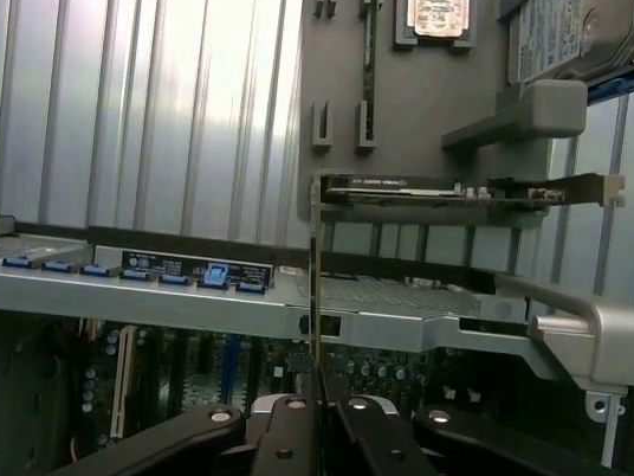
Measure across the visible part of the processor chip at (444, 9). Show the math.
Physical size ≈ 4.9 cm
Opposite edges: (408, 9), (468, 9)
Size in the image = 468 − 408 = 60 px
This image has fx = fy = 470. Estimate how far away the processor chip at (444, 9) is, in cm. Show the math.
Depth = focal length × physical size ÷ size in the image = 470 × 4.9 ÷ 60 = 38.4 cm
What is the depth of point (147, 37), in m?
0.38
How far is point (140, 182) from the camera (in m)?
0.39
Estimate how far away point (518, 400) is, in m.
0.33
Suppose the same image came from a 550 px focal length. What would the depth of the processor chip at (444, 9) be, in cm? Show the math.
Depth = focal length × physical size ÷ size in the image = 550 × 4.9 ÷ 60 = 44.9 cm
